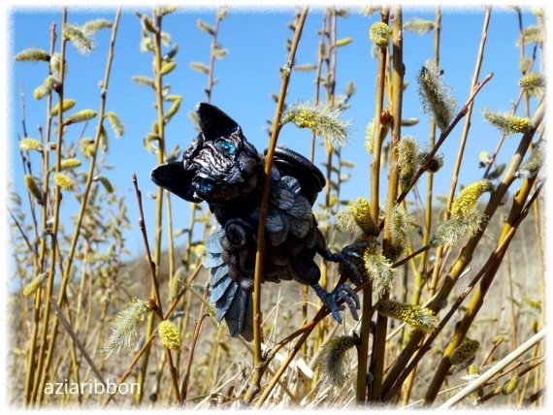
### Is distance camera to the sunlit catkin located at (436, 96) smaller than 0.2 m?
no

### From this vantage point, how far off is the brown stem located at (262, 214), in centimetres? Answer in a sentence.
From the lens, the brown stem located at (262, 214) is about 46.0 cm away.

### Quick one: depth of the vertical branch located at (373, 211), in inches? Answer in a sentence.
The vertical branch located at (373, 211) is at a depth of 18.6 in.

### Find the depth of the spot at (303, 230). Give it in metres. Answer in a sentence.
The range from the camera to the spot at (303, 230) is 0.491 m.

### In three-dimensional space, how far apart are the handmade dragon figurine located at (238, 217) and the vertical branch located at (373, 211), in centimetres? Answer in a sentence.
The real-world distance between the handmade dragon figurine located at (238, 217) and the vertical branch located at (373, 211) is approximately 7.1 cm.

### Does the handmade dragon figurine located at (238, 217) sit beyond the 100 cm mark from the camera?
no

